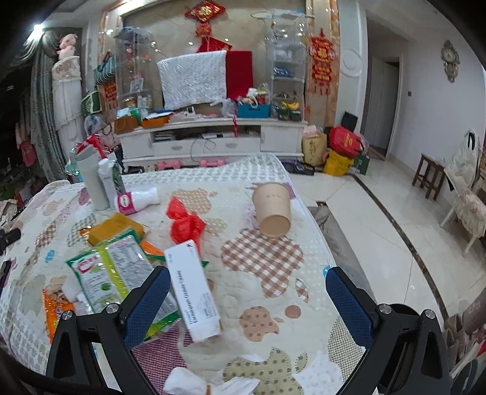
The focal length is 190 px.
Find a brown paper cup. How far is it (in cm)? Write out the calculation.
Location: (270, 198)
Endpoints: (267, 183), (279, 236)
Apparent size = √((279 − 267)² + (236 − 183)²) = 54 px
Physical size ≈ 10.1 cm
Distance = focal length × physical size ÷ apparent size = 190 × 10.1 ÷ 54 = 35.5 cm
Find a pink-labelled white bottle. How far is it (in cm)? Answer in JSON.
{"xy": [129, 203], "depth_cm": 37.4}
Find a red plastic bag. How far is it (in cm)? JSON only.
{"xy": [348, 144], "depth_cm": 151.0}
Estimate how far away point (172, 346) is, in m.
0.174
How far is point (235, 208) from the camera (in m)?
0.405
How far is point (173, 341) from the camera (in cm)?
17.9
